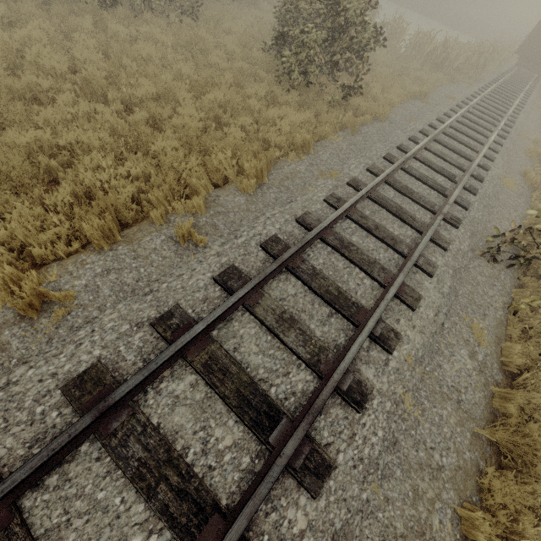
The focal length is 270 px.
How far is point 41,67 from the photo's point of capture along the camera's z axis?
6625 millimetres

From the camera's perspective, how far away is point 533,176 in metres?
9.20

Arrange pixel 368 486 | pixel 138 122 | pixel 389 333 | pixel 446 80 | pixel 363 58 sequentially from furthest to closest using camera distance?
pixel 446 80 → pixel 363 58 → pixel 138 122 → pixel 389 333 → pixel 368 486

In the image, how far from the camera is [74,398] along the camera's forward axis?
259 centimetres

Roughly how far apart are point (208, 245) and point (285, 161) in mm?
3397

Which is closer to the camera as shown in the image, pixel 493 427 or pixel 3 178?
pixel 493 427

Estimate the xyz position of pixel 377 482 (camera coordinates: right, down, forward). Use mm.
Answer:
(1162, 2301, 2939)

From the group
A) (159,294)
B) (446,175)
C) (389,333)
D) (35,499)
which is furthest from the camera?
(446,175)

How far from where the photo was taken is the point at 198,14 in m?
11.9

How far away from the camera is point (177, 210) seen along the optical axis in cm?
473

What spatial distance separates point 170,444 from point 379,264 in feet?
13.0

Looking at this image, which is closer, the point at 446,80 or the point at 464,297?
the point at 464,297

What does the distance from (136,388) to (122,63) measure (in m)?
8.66

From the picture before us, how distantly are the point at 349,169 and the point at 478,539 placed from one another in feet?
21.3

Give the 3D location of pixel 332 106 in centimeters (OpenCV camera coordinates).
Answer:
(221, -582, 963)

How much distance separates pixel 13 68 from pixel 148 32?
4.43 metres

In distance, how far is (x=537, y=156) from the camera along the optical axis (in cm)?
1102

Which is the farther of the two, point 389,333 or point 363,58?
point 363,58

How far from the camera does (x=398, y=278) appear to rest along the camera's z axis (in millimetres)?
4363

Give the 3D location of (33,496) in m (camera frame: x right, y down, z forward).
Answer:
(-1.92, 1.84, 2.20)

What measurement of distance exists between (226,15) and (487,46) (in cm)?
2269

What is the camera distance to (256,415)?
9.43 ft
